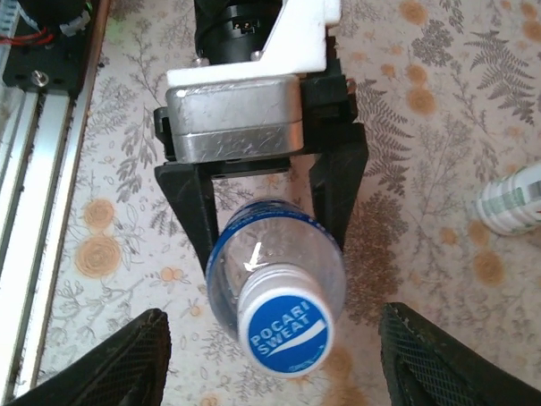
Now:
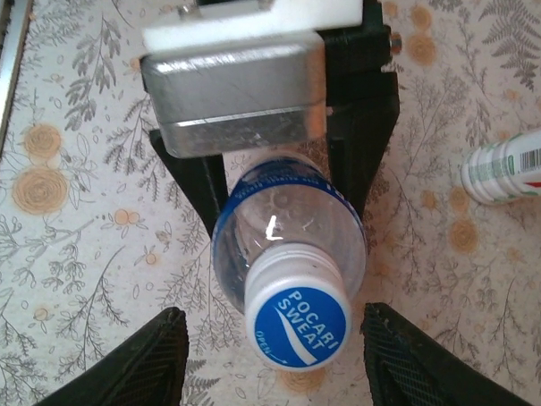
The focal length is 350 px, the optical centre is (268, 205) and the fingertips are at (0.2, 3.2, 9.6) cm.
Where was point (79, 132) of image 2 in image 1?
[128, 203]
